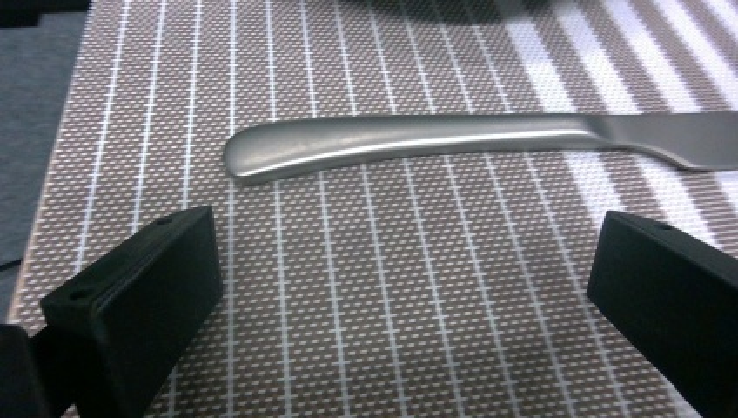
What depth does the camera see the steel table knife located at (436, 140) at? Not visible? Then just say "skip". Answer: Approximately 0.115 meters.
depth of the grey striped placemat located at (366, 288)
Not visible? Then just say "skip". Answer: Approximately 0.097 meters.
